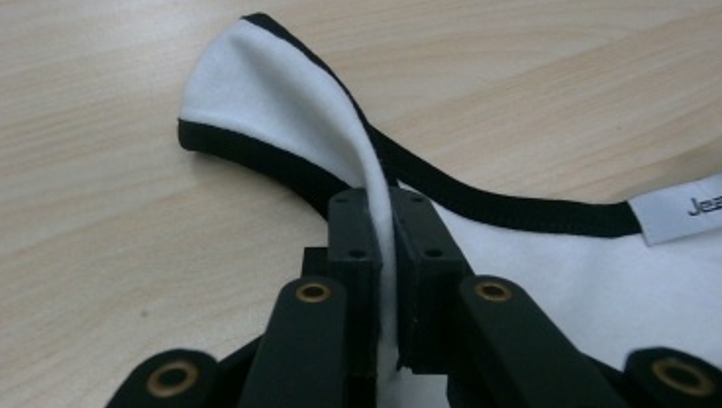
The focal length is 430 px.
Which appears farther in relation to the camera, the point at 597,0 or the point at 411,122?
the point at 597,0

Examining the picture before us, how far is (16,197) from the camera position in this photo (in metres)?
0.114

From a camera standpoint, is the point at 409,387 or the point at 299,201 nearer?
the point at 409,387

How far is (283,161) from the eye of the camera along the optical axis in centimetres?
10.7

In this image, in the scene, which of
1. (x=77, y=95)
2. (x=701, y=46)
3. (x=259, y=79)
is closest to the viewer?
(x=259, y=79)

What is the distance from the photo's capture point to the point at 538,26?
16.0 cm

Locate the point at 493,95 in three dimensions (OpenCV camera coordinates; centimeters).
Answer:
(4.4, -3.6, 14.3)

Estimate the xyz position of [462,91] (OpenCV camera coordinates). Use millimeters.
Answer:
(34, -38, 143)

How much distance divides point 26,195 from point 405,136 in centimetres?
11.1

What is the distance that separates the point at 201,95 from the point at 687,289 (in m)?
0.129

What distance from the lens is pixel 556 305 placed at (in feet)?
0.328

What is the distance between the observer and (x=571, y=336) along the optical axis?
0.098 metres

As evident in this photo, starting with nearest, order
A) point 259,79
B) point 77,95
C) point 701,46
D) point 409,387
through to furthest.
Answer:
point 409,387 < point 259,79 < point 77,95 < point 701,46

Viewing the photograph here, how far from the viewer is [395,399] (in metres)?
0.087

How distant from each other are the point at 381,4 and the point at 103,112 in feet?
0.342

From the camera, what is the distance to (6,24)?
0.462 feet

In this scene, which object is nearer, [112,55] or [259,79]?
[259,79]

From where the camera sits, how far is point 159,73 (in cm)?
13.6

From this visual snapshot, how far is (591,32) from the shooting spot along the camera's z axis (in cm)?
16.1

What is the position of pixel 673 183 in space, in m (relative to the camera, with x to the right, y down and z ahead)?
(0.096, -0.006, 0.134)

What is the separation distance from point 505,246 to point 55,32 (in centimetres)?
16.1

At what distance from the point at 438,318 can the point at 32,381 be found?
0.308 feet

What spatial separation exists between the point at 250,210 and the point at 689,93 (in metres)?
0.154
